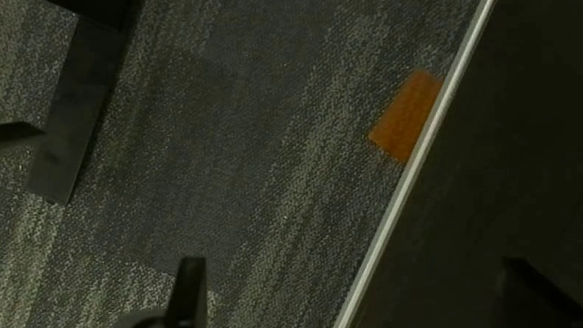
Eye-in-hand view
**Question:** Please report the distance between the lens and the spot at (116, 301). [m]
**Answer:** 0.885 m

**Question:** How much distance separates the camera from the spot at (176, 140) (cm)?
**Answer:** 85.0 cm

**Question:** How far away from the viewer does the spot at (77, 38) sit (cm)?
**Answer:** 76.9 cm

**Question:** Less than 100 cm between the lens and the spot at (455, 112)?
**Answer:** yes

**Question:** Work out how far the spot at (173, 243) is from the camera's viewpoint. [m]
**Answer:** 0.877 m

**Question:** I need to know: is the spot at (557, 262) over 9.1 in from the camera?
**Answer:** yes

